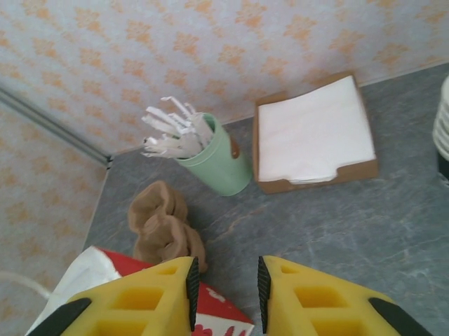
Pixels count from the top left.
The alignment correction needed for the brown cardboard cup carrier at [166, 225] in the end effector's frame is 11.2 centimetres to the left and 24.6 centimetres down.
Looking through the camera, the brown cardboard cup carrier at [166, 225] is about 50.4 centimetres away.
